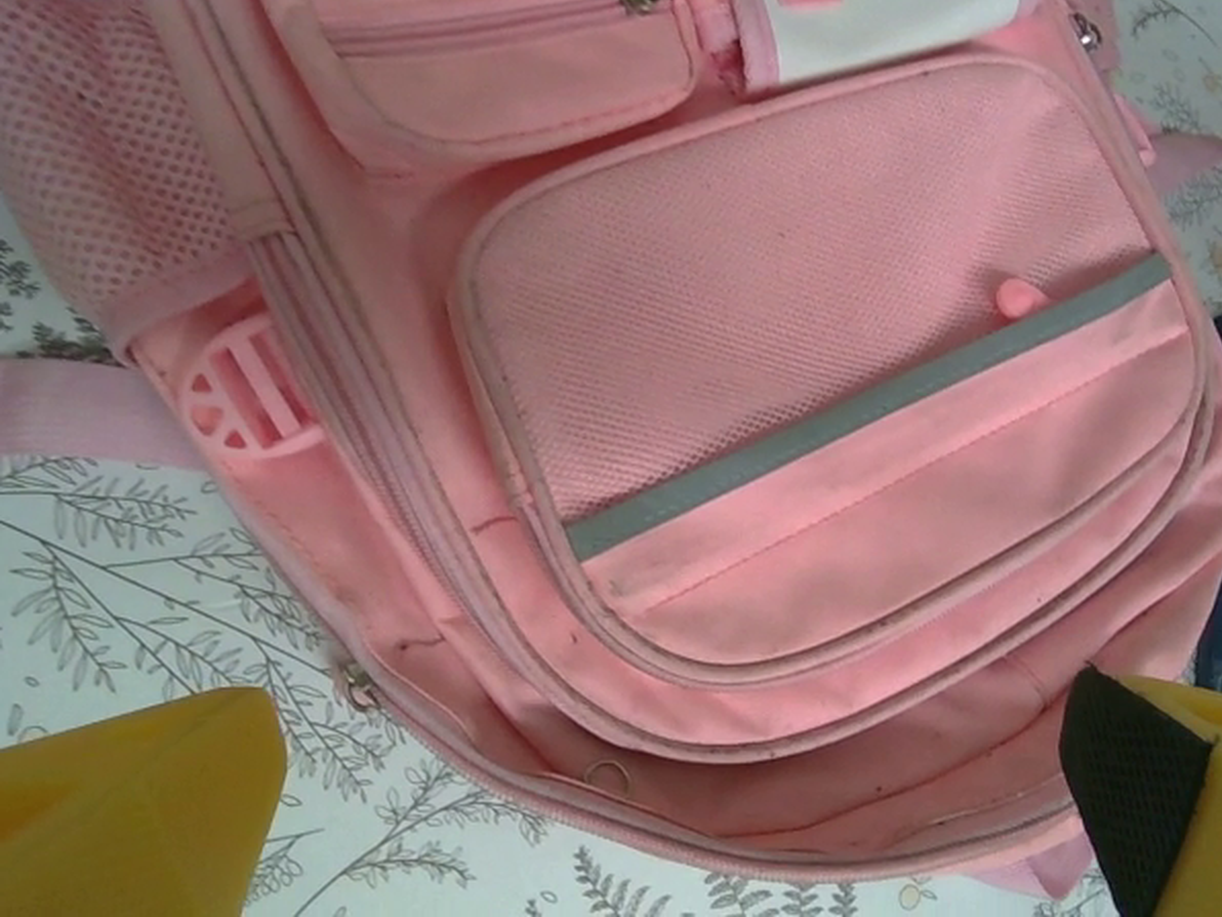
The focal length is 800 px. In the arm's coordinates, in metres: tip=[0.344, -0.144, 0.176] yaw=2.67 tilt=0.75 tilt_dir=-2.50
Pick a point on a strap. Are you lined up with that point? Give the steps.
Strap: pixel (66, 409)
Spot straight below the gripper: (504, 655)
Gap right in the picture ≈ -0.109 m
Gap up in the picture ≈ 0.064 m
Picture right, in the arm's axes = (cos(yaw), sin(yaw)) = (cos(2.67), sin(2.67)) = (-0.891, 0.454)
Picture up, in the arm's axes = (-sin(yaw), cos(yaw)) = (-0.454, -0.891)
Move = gap right × picture right + gap up × picture up = -0.109 × (-0.891, 0.454) + 0.064 × (-0.454, -0.891) = (0.068, -0.107) m
Goal = tip + move = (0.344, -0.144) + (0.068, -0.107) = (0.412, -0.251) m
Distance to move = √(0.068² + (-0.107)²) = 0.127 m
Lined up (within 0.02 m)? 0.127 ≥ 0.02, so no
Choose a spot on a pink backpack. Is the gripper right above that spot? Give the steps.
Pink backpack: pixel (681, 331)
Spot straight below the gripper: (504, 655)
Gap right in the picture ≈ 0.039 m
Gap up in the picture ≈ 0.079 m
Picture right, in the arm's axes = (cos(yaw), sin(yaw)) = (cos(2.67), sin(2.67)) = (-0.891, 0.454)
Picture up, in the arm's axes = (-sin(yaw), cos(yaw)) = (-0.454, -0.891)
Move = gap right × picture right + gap up × picture up = 0.039 × (-0.891, 0.454) + 0.079 × (-0.454, -0.891) = (-0.071, -0.053) m
Goal = tip + move = (0.344, -0.144) + (-0.071, -0.053) = (0.273, -0.197) m
Distance to move = √((-0.071)² + (-0.053)²) = 0.089 m
Lined up (within 0.02 m)? 0.089 ≥ 0.02, so no
